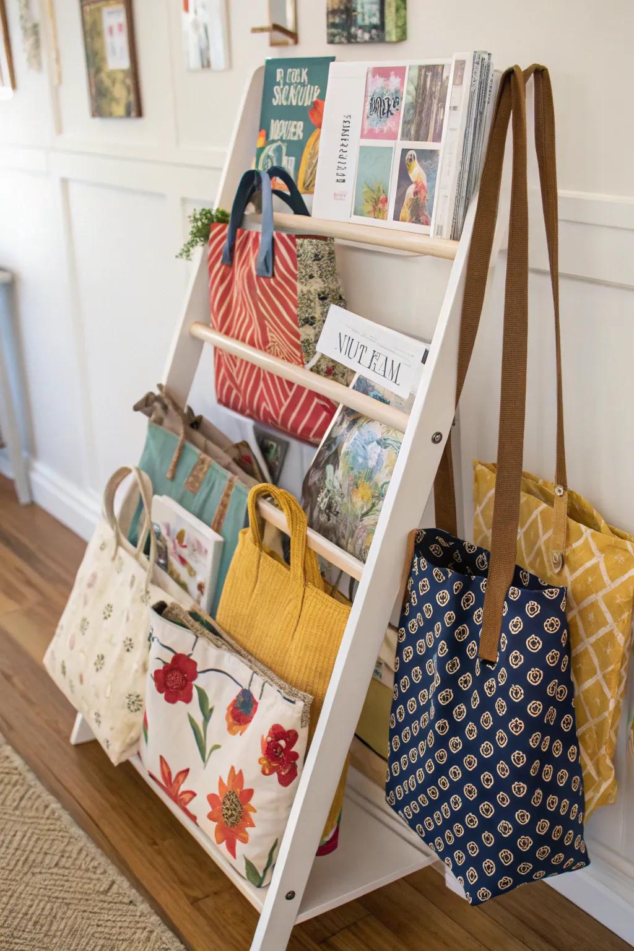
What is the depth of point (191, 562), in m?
1.622
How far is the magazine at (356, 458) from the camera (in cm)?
139.4
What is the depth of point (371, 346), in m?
1.292
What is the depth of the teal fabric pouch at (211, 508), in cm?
160.6
